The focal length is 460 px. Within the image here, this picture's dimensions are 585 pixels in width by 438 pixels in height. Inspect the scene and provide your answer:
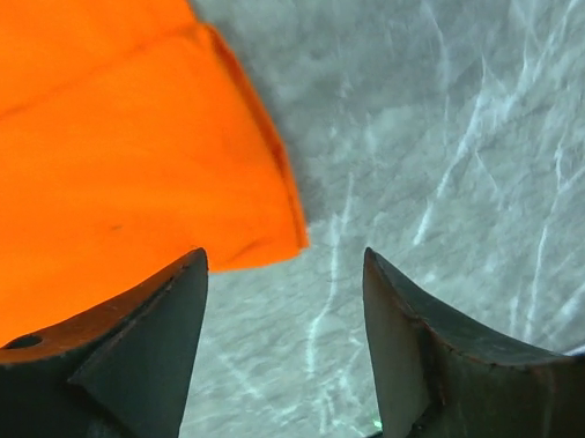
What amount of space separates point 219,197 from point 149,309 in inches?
4.38

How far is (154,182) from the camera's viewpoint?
0.194m

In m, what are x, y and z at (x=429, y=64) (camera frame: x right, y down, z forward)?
(0.059, -0.067, 0.194)

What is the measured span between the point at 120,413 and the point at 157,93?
0.428 ft

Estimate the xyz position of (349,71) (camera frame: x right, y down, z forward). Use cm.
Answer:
(2.4, -6.2, 18.9)

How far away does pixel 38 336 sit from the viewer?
81mm

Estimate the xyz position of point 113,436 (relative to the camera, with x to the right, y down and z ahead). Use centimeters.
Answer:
(-3.0, 3.7, 7.8)

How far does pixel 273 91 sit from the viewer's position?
188 millimetres

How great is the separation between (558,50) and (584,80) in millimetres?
23

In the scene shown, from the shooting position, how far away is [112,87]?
0.174m

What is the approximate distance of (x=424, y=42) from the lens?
189mm

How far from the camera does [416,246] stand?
0.242 metres

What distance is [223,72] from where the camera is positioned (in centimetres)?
17.9

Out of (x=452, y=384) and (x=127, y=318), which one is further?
(x=127, y=318)

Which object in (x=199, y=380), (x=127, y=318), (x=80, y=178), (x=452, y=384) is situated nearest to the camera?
(x=452, y=384)

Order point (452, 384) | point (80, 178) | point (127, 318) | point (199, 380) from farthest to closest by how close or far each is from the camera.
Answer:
point (199, 380)
point (80, 178)
point (127, 318)
point (452, 384)

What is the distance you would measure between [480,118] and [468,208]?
49 mm

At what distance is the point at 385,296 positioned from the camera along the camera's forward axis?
0.350ft

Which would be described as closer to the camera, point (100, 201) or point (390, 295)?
point (390, 295)

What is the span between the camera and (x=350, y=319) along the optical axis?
0.848 ft

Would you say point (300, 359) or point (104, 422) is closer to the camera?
point (104, 422)

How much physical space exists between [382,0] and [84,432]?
0.573 ft
